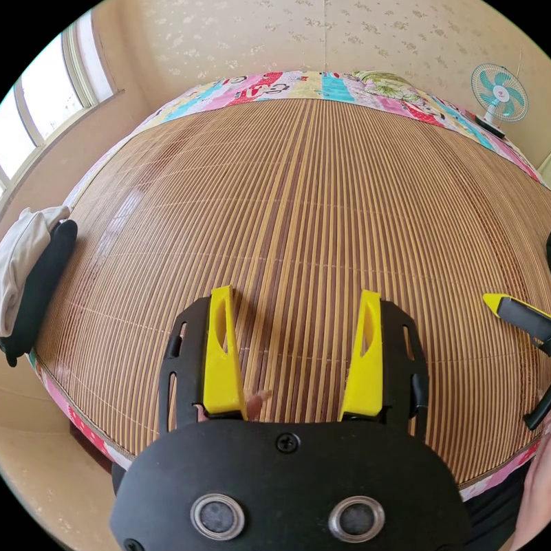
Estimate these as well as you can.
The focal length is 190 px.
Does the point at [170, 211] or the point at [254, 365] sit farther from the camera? The point at [170, 211]
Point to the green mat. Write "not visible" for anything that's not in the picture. not visible
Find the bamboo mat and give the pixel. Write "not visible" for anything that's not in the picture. [321, 217]
